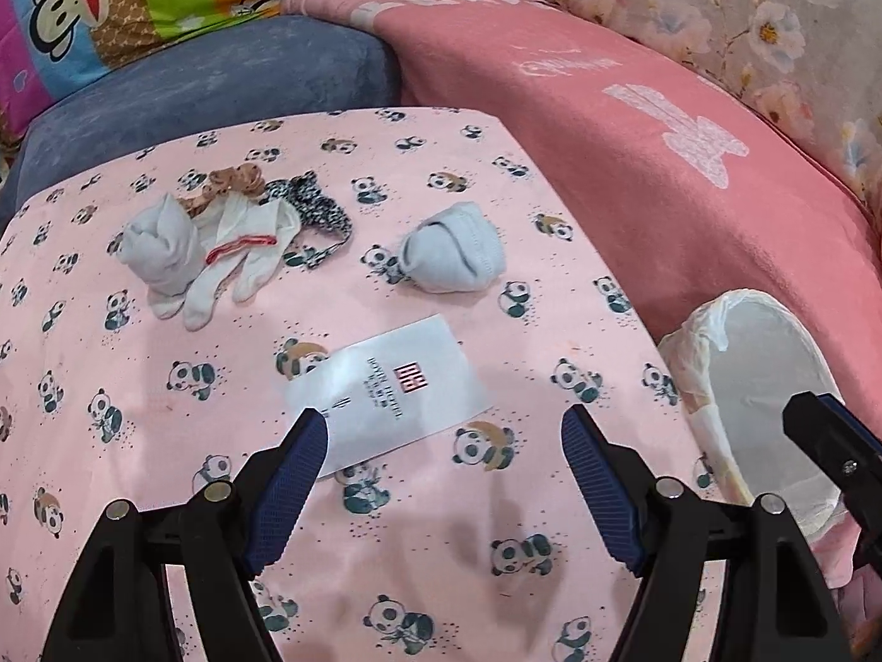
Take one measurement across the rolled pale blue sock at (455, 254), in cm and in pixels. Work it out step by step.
Real size ≈ 6.4 cm
Opposite edges: (417, 286), (493, 224)
Size in the image = sqrt((493 - 417)^2 + (286 - 224)^2) = 98 px
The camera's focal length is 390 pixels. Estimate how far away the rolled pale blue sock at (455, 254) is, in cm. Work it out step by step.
Distance from the camera = focal length * real size / size in the image = 390 * 6.4 / 98 = 25.5 cm
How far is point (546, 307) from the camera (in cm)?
26.8
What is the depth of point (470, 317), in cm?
25.4
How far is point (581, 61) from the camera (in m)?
0.512
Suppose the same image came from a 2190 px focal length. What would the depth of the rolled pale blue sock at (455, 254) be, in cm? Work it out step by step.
Distance from the camera = focal length * real size / size in the image = 2190 * 6.4 / 98 = 143.0 cm
